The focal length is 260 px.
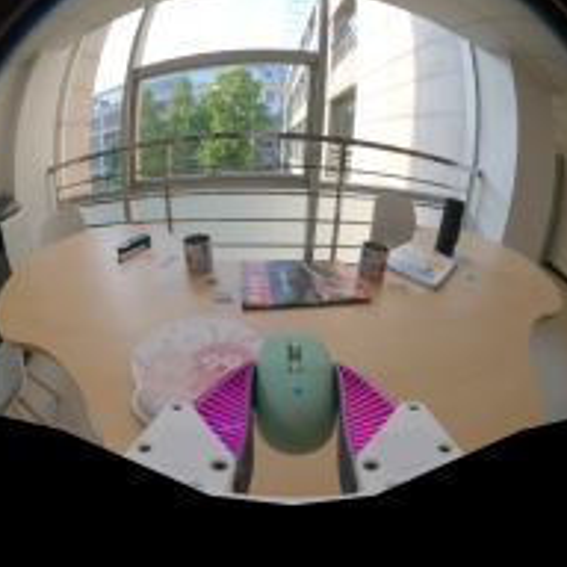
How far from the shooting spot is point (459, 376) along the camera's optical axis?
348 mm

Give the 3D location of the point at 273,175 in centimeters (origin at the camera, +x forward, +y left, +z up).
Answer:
(184.6, 8.3, 81.6)

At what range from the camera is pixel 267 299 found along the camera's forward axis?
53.3 cm

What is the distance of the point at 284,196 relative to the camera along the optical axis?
190.0 centimetres

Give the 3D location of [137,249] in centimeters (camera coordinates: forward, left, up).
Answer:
(74.2, 47.8, 10.5)

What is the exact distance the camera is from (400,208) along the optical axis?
1525 millimetres

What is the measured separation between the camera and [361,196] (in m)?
1.91

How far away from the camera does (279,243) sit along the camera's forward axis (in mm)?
2064

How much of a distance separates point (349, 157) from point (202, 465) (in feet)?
6.99

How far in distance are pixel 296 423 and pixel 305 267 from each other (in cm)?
57.0

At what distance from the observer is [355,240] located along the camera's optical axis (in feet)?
6.78

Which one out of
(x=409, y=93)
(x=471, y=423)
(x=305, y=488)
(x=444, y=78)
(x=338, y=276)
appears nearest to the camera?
(x=305, y=488)

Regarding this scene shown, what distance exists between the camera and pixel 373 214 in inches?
58.96

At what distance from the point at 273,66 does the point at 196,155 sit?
903 mm

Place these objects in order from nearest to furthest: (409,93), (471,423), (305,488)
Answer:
(305,488) < (471,423) < (409,93)

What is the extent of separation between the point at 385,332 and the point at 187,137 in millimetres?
1848

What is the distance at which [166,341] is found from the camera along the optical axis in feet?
1.35

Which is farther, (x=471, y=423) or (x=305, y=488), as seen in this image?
(x=471, y=423)

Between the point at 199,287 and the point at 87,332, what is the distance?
0.934ft

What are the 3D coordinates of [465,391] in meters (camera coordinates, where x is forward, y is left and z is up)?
(0.317, -0.296, -0.183)

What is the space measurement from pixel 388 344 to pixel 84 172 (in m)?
2.62

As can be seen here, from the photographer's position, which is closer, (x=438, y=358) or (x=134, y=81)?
(x=438, y=358)

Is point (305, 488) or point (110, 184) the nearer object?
point (305, 488)
